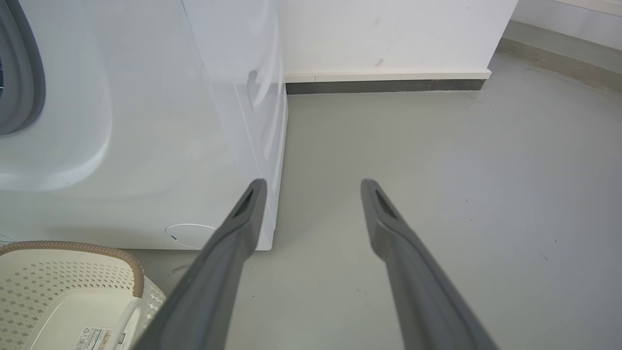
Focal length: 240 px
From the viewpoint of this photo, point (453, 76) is 798 mm away.
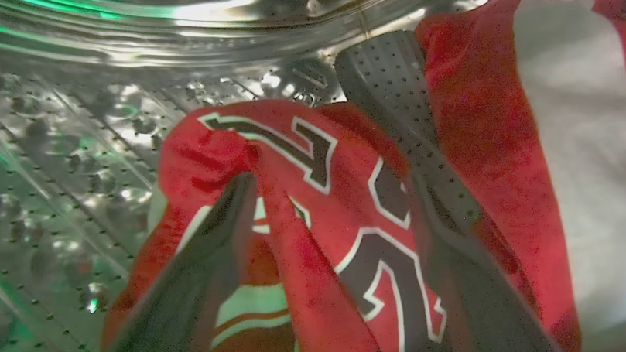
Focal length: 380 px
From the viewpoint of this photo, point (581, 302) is 141 mm away.
